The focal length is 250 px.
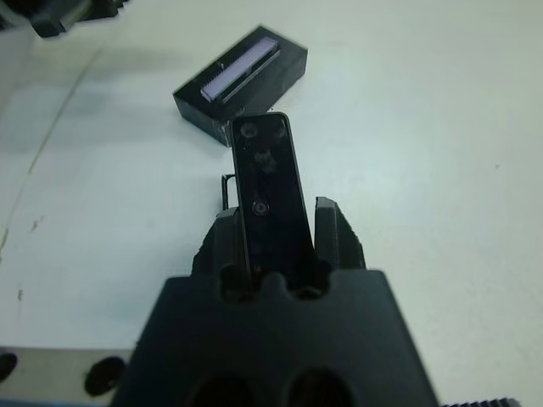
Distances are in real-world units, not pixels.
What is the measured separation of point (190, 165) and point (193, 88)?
0.225 ft

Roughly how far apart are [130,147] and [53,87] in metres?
0.12

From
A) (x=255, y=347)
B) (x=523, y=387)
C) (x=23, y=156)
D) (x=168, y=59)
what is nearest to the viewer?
(x=255, y=347)

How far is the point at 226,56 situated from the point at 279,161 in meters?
0.18

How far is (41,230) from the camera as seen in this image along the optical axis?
203 millimetres

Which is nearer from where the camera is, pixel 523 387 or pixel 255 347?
pixel 255 347

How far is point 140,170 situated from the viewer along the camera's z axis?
0.734 ft

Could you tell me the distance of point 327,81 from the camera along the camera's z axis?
27.3cm

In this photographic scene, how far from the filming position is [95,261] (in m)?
0.20

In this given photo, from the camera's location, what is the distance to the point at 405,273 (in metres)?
0.20

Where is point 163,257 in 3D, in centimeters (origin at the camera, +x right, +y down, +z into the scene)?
(-9.1, 3.1, 19.7)

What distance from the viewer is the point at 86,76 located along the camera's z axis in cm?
26.3

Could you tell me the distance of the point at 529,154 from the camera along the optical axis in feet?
0.82

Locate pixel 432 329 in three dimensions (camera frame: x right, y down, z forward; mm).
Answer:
(113, 83, 187)

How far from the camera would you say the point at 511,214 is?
0.22 meters

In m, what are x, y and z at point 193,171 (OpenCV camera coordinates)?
(-0.077, -0.041, 0.225)

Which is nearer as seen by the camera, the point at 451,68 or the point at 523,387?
the point at 523,387

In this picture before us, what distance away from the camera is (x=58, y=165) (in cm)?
22.5

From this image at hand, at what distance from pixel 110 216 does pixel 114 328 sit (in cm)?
8.8

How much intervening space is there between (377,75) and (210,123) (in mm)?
195

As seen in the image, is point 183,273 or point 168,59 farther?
point 168,59

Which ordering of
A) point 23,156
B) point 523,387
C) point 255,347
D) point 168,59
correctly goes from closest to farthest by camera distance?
point 255,347 → point 523,387 → point 23,156 → point 168,59

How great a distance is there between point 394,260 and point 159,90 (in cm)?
27.9
